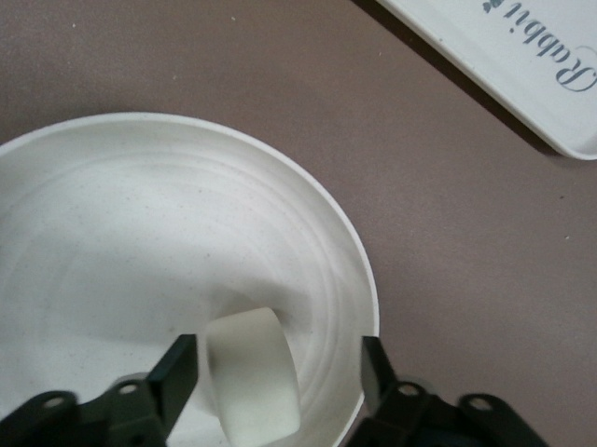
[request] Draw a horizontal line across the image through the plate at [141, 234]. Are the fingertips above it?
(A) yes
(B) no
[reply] B
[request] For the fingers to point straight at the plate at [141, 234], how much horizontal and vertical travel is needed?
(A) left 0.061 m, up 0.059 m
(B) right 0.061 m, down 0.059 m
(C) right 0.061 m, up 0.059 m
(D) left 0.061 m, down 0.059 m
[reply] A
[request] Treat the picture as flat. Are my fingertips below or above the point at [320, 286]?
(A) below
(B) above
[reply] A
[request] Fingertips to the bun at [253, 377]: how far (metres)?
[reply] 0.019 m.
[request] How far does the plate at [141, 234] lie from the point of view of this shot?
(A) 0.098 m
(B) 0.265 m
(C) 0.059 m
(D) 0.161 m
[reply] D
